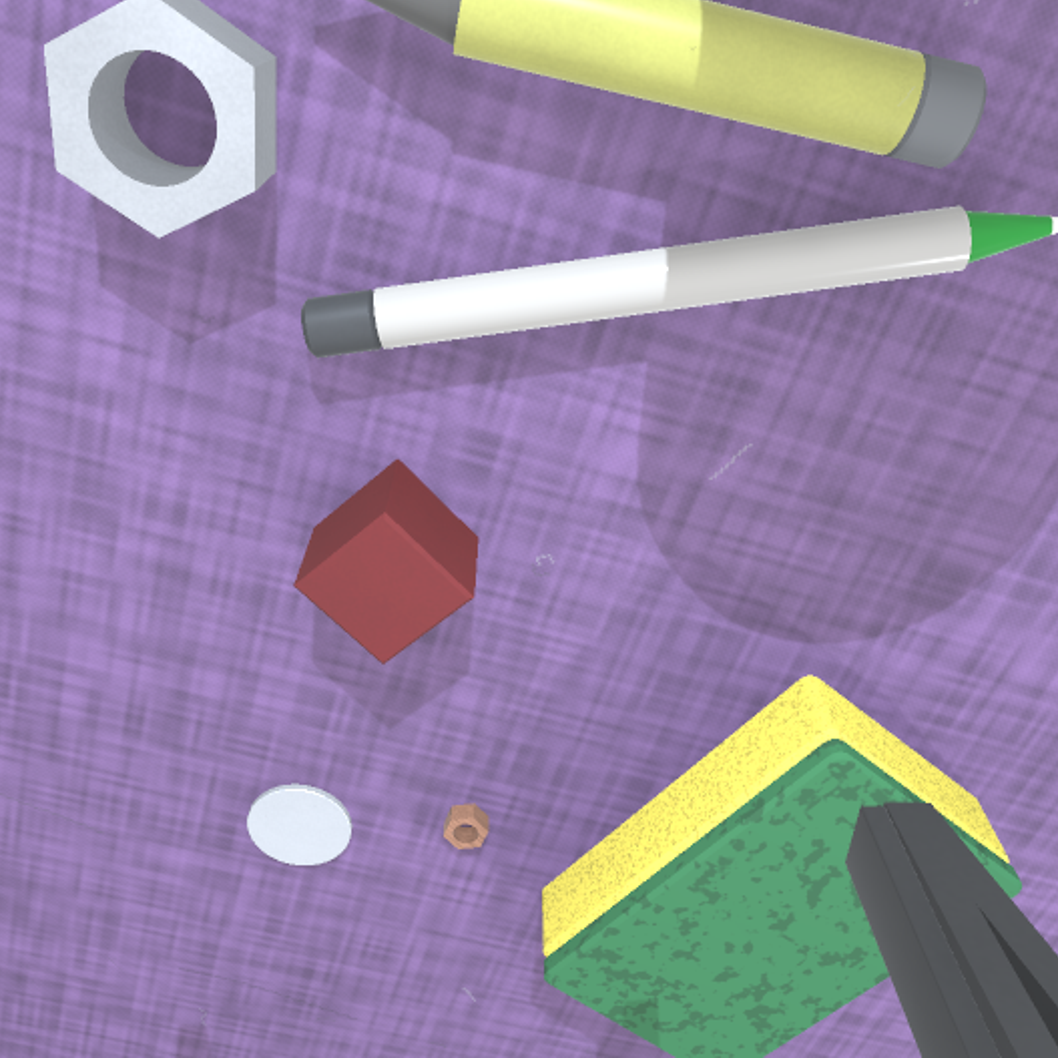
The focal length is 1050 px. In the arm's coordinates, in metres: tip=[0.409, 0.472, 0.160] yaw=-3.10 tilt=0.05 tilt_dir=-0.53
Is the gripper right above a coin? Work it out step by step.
Coin: pixel (300, 824)
Where the gripper would land: (438, 375)
Error right in the image ≈ -0.035 m
Error up in the image ≈ -0.117 m
Image right, in the arm's axes = (cos(yaw), sin(yaw)) = (cos(-3.10), sin(-3.10)) = (-0.999, -0.042)
Image up, in the arm's axes = (-sin(yaw), cos(yaw)) = (0.042, -0.999)
Move = error right · image right + error up · image up = -0.035 · (-0.999, -0.042) + (-0.117) · (0.042, -0.999) = (0.030, 0.118) m
Target = tip + move = (0.409, 0.472) + (0.030, 0.118) = (0.439, 0.590) m
Distance to move = √(0.030² + 0.118²) = 0.122 m
Lined up (within 0.02 m)? 0.122 ≥ 0.02, so no
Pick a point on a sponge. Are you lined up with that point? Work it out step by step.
Sponge: pixel (745, 884)
Where the gripper would land: (438, 375)
Error right in the image ≈ 0.068 m
Error up in the image ≈ -0.104 m
Image right, in the arm's axes = (cos(yaw), sin(yaw)) = (cos(-3.10), sin(-3.10)) = (-0.999, -0.042)
Image up, in the arm's axes = (-sin(yaw), cos(yaw)) = (0.042, -0.999)
Move = error right · image right + error up · image up = 0.068 · (-0.999, -0.042) + (-0.104) · (0.042, -0.999) = (-0.072, 0.101) m
Target = tip + move = (0.409, 0.472) + (-0.072, 0.101) = (0.337, 0.573) m
Distance to move = √((-0.072)² + 0.101²) = 0.124 m
Lined up (within 0.02 m)? 0.124 ≥ 0.02, so no
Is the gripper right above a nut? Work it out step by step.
Nut: pixel (109, 133)
Where the gripper would land: (438, 375)
Error right in the image ≈ -0.053 m
Error up in the image ≈ 0.045 m
Image right, in the arm's axes = (cos(yaw), sin(yaw)) = (cos(-3.10), sin(-3.10)) = (-0.999, -0.042)
Image up, in the arm's axes = (-sin(yaw), cos(yaw)) = (0.042, -0.999)
Move = error right · image right + error up · image up = -0.053 · (-0.999, -0.042) + 0.045 · (0.042, -0.999) = (0.055, -0.043) m
Target = tip + move = (0.409, 0.472) + (0.055, -0.043) = (0.464, 0.429) m
Distance to move = √(0.055² + (-0.043)²) = 0.070 m
Lined up (within 0.02 m)? 0.070 ≥ 0.02, so no
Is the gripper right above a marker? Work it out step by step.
Marker: pixel (695, 57)
Where the gripper would land: (438, 375)
Error right in the image ≈ 0.041 m
Error up in the image ≈ 0.059 m
Image right, in the arm's axes = (cos(yaw), sin(yaw)) = (cos(-3.10), sin(-3.10)) = (-0.999, -0.042)
Image up, in the arm's axes = (-sin(yaw), cos(yaw)) = (0.042, -0.999)
Move = error right · image right + error up · image up = 0.041 · (-0.999, -0.042) + 0.059 · (0.042, -0.999) = (-0.038, -0.061) m
Target = tip + move = (0.409, 0.472) + (-0.038, -0.061) = (0.371, 0.411) m
Distance to move = √((-0.038)² + (-0.061)²) = 0.072 m
Lined up (within 0.02 m)? 0.072 ≥ 0.02, so no
